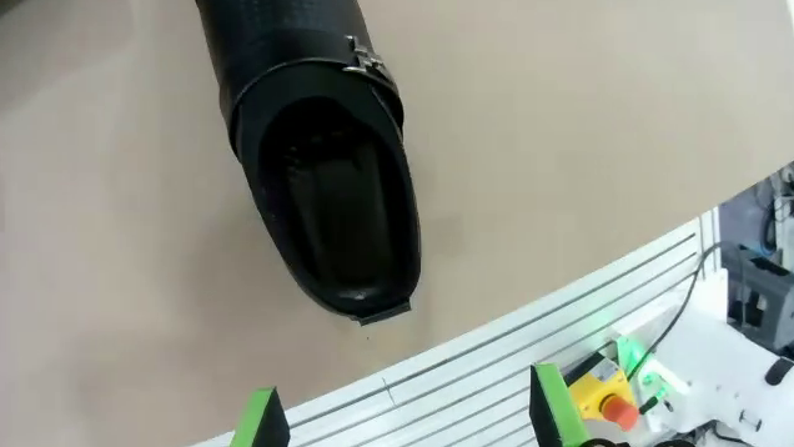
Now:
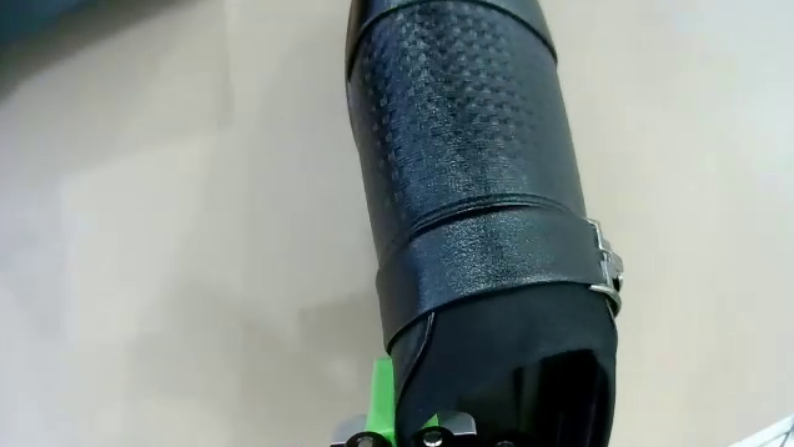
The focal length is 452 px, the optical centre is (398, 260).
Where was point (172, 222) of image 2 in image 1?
[90, 129]
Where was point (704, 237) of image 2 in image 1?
[540, 61]
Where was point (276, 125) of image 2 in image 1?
[165, 29]
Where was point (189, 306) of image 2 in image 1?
[112, 199]
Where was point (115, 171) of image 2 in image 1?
[37, 101]
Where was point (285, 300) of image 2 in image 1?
[191, 170]
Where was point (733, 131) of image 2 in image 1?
out of view
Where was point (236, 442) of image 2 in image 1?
[172, 322]
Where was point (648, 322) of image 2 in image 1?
[506, 137]
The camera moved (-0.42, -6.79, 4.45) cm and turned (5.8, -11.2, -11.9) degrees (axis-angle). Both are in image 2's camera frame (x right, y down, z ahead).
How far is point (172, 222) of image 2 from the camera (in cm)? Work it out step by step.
In image 1: (90, 129)
Lens distortion: too large to triangulate
Depth ≈ 21.8 cm
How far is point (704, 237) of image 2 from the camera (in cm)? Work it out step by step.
In image 1: (540, 61)
Lens distortion: too large to triangulate
Depth ≈ 22.4 cm
